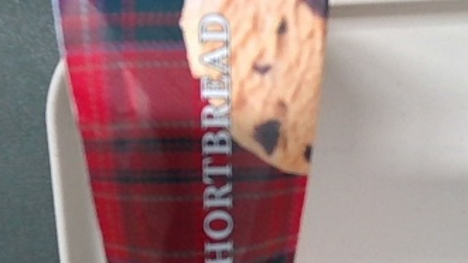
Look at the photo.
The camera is 18cm above the table.
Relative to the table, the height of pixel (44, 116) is 0cm.
